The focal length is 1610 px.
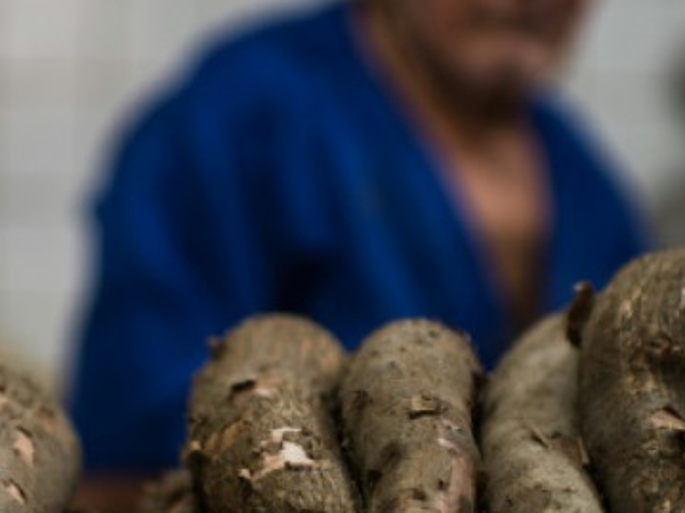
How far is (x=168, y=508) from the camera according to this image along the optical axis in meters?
1.12

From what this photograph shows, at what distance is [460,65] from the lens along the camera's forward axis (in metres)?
2.51

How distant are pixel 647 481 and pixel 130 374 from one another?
1.48 m

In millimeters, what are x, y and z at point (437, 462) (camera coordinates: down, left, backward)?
(114, -53, -894)

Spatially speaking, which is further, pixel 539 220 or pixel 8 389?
pixel 539 220

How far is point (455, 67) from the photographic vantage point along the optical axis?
2.52m

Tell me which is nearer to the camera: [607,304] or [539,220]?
[607,304]

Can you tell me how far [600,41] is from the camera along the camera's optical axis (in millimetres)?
3711

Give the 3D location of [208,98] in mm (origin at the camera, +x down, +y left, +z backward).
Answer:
(-242, 203, -2479)

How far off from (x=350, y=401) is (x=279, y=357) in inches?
3.8

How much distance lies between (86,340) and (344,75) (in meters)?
0.57

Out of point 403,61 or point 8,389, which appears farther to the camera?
point 403,61

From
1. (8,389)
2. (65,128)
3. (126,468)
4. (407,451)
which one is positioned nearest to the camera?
(407,451)

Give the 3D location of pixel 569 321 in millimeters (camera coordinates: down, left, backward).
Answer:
(43, -149, -1051)

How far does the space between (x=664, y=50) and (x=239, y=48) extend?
58.4 inches

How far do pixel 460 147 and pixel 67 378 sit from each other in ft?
3.46

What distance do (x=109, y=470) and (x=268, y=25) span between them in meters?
0.77

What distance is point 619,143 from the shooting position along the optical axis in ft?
12.2

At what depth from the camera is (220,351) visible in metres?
1.11

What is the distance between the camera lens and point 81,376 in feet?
7.83

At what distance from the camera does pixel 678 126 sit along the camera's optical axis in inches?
146

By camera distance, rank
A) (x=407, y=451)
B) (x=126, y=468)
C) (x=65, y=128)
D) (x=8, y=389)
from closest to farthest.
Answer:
(x=407, y=451) → (x=8, y=389) → (x=126, y=468) → (x=65, y=128)

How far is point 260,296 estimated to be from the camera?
241cm
